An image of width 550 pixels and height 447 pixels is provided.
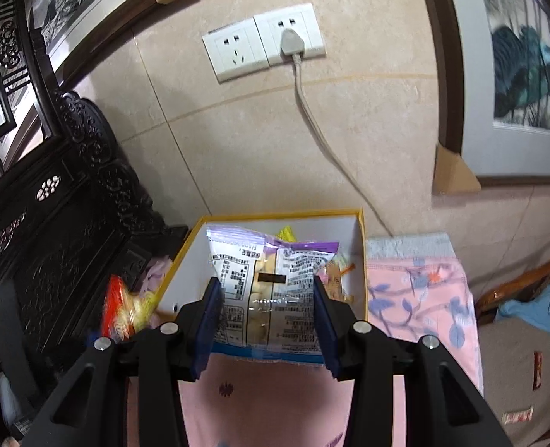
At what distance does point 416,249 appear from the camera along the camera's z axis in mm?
429

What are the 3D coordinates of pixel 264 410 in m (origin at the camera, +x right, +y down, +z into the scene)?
(-0.014, 0.283, 0.280)

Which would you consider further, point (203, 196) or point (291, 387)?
point (203, 196)

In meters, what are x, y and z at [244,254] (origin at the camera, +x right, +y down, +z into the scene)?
(-0.015, 0.015, 0.117)

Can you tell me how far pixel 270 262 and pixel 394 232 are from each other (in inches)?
17.26

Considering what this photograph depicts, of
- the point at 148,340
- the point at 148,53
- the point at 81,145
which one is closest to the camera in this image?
the point at 148,340

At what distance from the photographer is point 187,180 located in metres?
0.475

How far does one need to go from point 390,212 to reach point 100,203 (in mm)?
627

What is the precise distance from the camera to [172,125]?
390 mm

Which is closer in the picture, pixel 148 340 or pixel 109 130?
pixel 148 340

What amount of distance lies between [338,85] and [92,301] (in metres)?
0.619

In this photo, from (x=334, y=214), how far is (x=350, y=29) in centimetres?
30.2

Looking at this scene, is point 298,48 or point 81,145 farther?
point 81,145

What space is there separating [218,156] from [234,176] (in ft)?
0.171

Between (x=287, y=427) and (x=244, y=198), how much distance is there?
42.5 cm

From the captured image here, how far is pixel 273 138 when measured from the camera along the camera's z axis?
38.3 cm

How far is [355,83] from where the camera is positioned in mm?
295

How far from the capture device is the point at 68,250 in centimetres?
34.6

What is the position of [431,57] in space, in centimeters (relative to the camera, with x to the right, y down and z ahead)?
(23.7, -24.6, 23.1)

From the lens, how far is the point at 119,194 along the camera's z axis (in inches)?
16.63

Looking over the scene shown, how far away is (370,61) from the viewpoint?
0.266m

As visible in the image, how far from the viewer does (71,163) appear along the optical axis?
1.159 ft

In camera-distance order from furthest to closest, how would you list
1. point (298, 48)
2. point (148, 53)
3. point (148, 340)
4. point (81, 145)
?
point (81, 145) > point (148, 53) > point (298, 48) > point (148, 340)
